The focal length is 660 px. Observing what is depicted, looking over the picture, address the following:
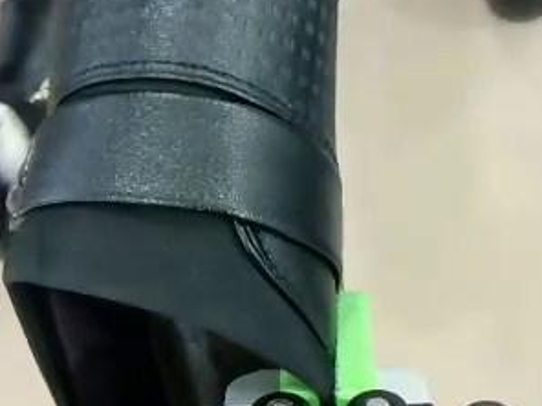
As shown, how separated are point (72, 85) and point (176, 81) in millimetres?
23

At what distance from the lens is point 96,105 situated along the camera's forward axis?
0.12m

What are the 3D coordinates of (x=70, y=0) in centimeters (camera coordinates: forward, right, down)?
(13.0, -4.2, -4.1)

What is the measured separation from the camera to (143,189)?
0.358 ft

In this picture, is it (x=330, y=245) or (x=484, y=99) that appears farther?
(x=484, y=99)

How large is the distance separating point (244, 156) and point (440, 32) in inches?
16.52

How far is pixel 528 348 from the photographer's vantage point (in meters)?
0.48

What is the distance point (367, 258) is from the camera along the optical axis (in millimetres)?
501

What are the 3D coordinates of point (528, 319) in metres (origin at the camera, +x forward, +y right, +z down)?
(0.485, 0.197, 0.093)

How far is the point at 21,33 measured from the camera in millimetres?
478

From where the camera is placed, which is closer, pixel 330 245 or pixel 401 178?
pixel 330 245

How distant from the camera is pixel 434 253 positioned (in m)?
0.49

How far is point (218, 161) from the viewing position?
111 millimetres

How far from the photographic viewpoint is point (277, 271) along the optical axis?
0.11 meters

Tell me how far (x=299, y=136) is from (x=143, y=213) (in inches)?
1.26

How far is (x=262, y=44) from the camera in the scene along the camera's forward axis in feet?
0.39

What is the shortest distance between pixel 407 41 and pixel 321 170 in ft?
1.31

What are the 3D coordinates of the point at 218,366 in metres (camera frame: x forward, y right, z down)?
(0.136, -0.011, 0.034)

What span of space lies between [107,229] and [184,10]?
0.136 feet

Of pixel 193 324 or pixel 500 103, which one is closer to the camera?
pixel 193 324

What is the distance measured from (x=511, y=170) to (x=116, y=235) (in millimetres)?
430
